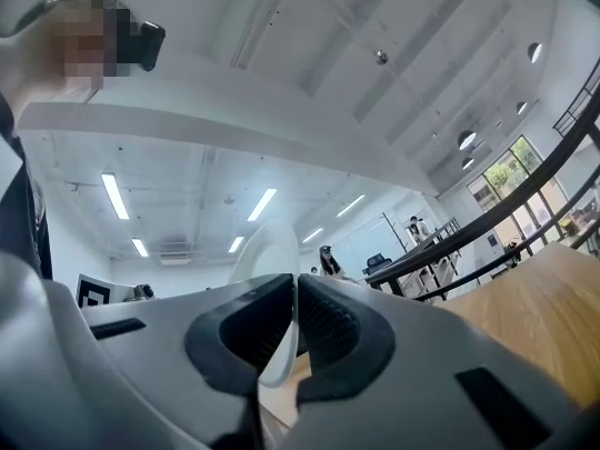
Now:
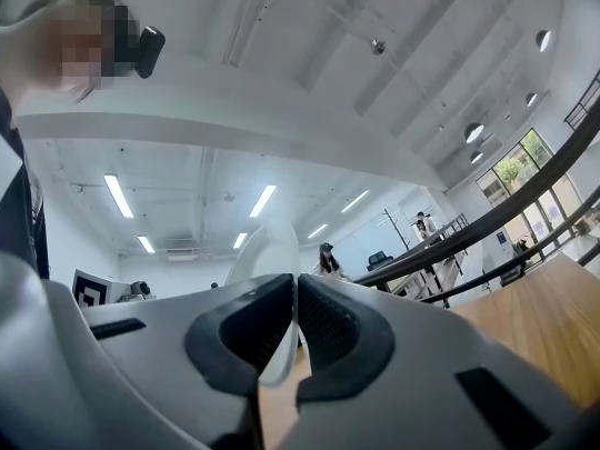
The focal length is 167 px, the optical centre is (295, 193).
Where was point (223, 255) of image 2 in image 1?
[218, 259]
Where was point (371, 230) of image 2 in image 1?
[365, 234]
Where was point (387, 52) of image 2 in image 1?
[388, 62]
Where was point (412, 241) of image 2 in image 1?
[409, 244]
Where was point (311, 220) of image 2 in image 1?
[307, 224]
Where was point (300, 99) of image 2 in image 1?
[305, 104]
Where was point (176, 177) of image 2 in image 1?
[174, 178]
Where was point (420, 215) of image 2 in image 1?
[413, 219]
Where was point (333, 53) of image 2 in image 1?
[337, 61]
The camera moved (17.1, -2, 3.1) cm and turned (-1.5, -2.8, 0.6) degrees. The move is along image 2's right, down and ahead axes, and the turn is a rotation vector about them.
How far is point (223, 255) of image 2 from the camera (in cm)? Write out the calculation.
In image 1: (218, 259)
Lens distortion: too large to triangulate
Estimated depth ≈ 617.5 cm
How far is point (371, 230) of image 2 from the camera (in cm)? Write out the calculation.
In image 1: (365, 234)
Lens distortion: small
Without the rotation = (365, 234) rotated by (1.5, 2.8, -0.6) degrees = (375, 229)
Shift in x = 375 - 371 = 4 px, too small to triangulate
Estimated depth ≈ 606.0 cm
